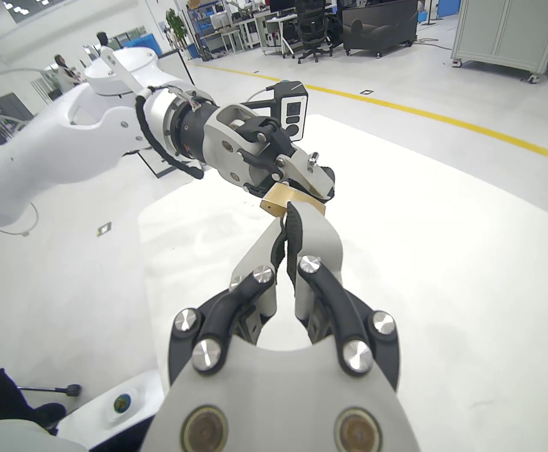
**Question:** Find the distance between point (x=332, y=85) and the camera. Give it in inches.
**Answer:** About 101.1 inches

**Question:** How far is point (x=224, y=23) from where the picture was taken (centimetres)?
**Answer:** About 439.7 centimetres

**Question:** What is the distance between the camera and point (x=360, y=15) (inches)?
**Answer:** About 106.2 inches

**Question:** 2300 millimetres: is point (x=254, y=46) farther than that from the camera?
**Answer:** Yes

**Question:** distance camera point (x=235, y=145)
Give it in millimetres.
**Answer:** About 162 millimetres

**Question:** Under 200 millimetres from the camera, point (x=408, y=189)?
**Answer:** No

